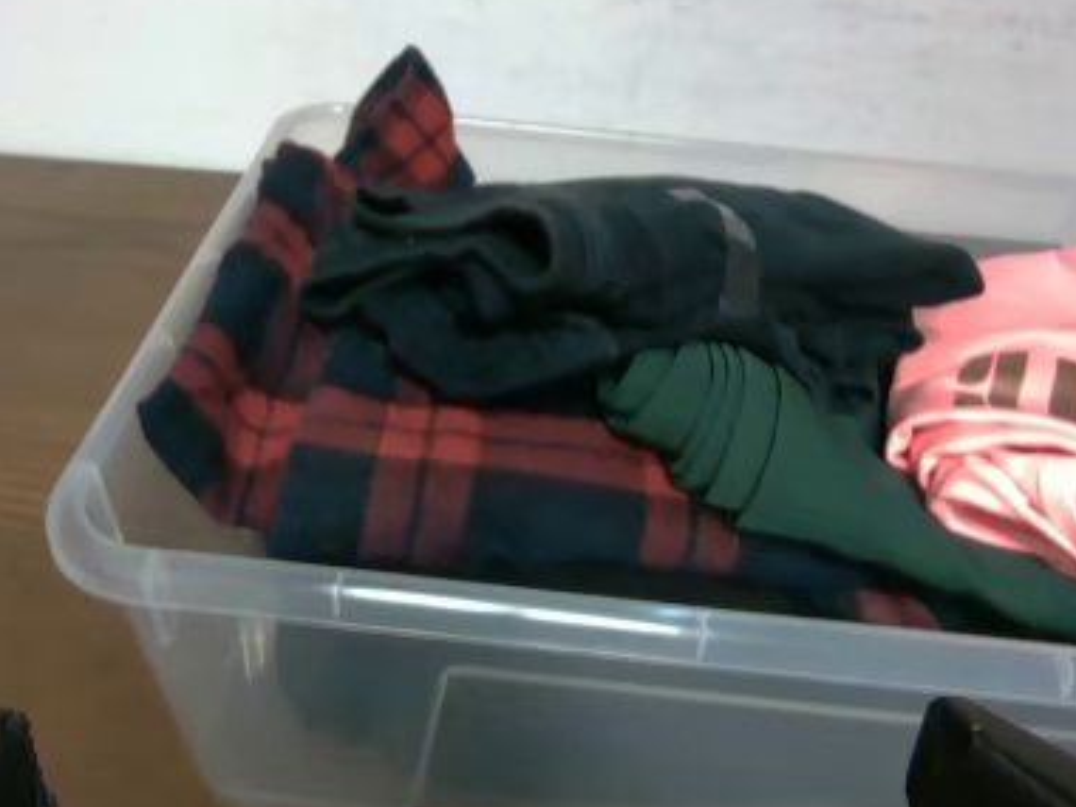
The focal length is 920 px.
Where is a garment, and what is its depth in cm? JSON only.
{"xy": [519, 281], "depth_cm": 25.1}
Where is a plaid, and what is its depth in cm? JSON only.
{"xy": [386, 479], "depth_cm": 25.8}
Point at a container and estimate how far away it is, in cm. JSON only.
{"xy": [386, 695], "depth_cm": 24.4}
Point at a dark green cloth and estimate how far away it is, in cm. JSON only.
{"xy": [771, 457], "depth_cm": 25.9}
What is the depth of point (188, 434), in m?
0.246
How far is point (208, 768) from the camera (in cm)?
29.4
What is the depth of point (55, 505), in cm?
21.7
